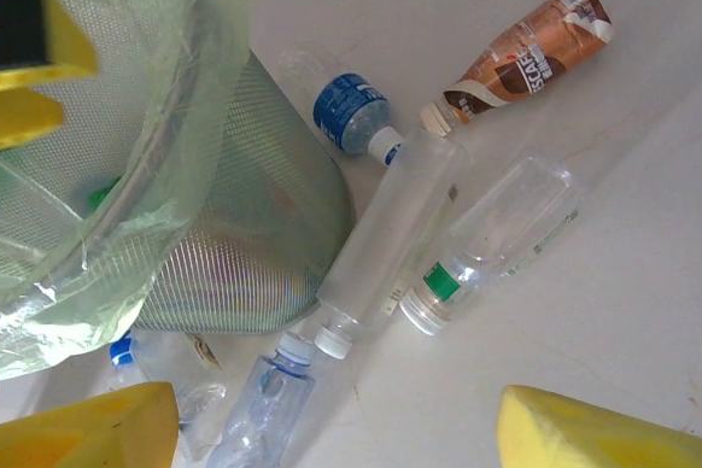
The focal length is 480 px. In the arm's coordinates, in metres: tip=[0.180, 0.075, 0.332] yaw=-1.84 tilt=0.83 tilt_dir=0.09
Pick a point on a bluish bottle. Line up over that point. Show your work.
Bluish bottle: at (249, 431)
Going straight down, the gripper lands at: (481, 387)
Offset right in the image: about -0.193 m
Offset up in the image: about -0.038 m
Image right, in the arm's axes = (cos(yaw), sin(yaw)) = (cos(-1.84), sin(-1.84)) = (-0.266, -0.964)
Image up, in the arm's axes = (-sin(yaw), cos(yaw)) = (0.964, -0.266)
Move = offset right * image right + offset up * image up = -0.193 * (-0.266, -0.964) + (-0.038) * (0.964, -0.266) = (0.015, 0.196) m
Goal = tip + move = (0.180, 0.075) + (0.015, 0.196) = (0.195, 0.271) m
Distance to move = sqrt(0.015^2 + 0.196^2) = 0.197 m
Lined up before the move (within 0.02 m)? 0.197 >= 0.02, so no
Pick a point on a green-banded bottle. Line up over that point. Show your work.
Green-banded bottle: at (496, 238)
Going straight down, the gripper lands at: (481, 387)
Offset right in the image: about 0.024 m
Offset up in the image: about 0.108 m
Image right, in the arm's axes = (cos(yaw), sin(yaw)) = (cos(-1.84), sin(-1.84)) = (-0.266, -0.964)
Image up, in the arm's axes = (-sin(yaw), cos(yaw)) = (0.964, -0.266)
Move = offset right * image right + offset up * image up = 0.024 * (-0.266, -0.964) + 0.108 * (0.964, -0.266) = (0.098, -0.052) m
Goal = tip + move = (0.180, 0.075) + (0.098, -0.052) = (0.278, 0.023) m
Distance to move = sqrt(0.098^2 + (-0.052)^2) = 0.111 m
Lined up before the move (within 0.02 m)? 0.111 >= 0.02, so no
